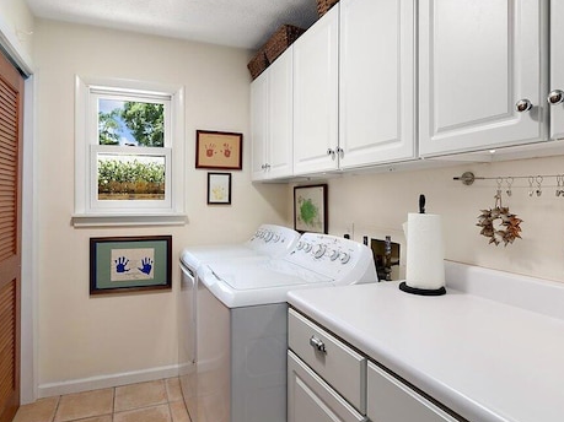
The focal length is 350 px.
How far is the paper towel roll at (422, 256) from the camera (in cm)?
129.1
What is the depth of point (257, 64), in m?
2.54
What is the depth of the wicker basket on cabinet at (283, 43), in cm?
212.7
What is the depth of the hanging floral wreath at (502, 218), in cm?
120.4
